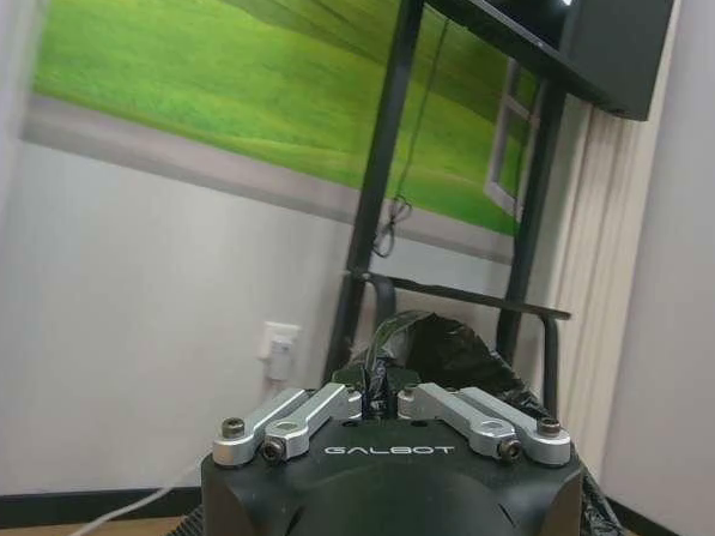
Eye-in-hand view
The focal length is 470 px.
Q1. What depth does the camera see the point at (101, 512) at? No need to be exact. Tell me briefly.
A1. In this image, the depth of the point at (101, 512) is roughly 91 cm.

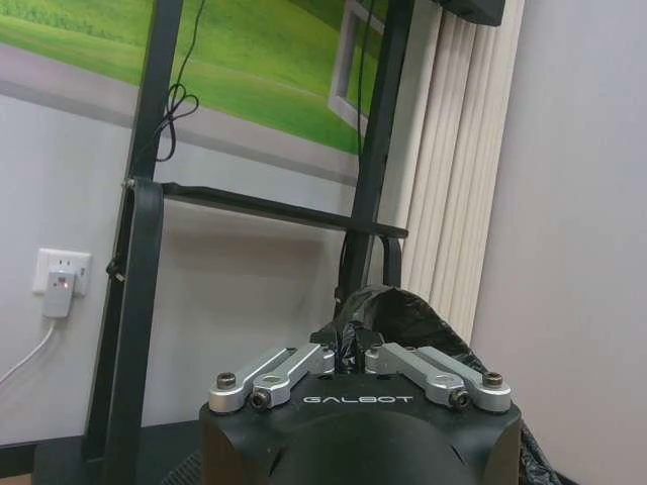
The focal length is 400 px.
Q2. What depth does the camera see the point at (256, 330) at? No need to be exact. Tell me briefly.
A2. In this image, the depth of the point at (256, 330) is roughly 100 cm.

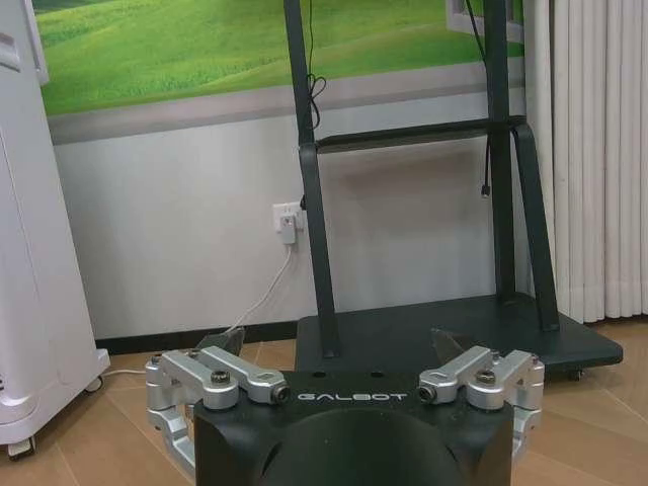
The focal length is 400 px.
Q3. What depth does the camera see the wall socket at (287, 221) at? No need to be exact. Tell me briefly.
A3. In this image, the depth of the wall socket at (287, 221) is roughly 120 cm.

